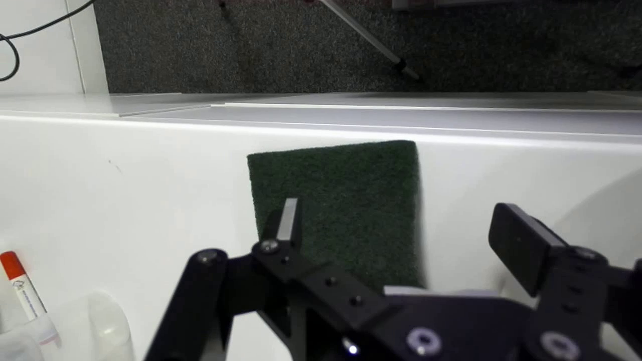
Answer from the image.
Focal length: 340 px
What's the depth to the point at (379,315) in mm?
81 mm.
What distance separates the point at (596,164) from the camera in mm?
176 mm.
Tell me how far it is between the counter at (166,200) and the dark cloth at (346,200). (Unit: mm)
181 mm.
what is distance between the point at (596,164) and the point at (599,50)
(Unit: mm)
911 mm.
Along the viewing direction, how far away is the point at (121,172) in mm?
338 mm.
